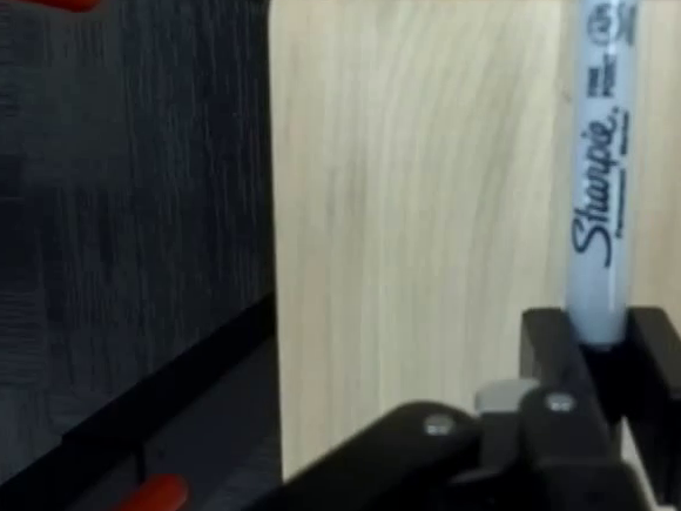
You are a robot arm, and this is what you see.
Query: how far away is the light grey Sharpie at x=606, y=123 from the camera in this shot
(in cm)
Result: 15.2
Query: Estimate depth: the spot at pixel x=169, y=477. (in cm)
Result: 42.8
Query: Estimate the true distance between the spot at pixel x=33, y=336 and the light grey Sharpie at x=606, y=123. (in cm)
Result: 123.1
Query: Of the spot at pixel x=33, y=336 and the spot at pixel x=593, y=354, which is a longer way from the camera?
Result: spot at pixel x=33, y=336
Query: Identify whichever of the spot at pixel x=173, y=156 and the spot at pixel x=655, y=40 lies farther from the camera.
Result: spot at pixel x=173, y=156
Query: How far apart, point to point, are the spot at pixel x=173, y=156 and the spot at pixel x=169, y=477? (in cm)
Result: 78.1
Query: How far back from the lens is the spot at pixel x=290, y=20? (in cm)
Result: 19.4
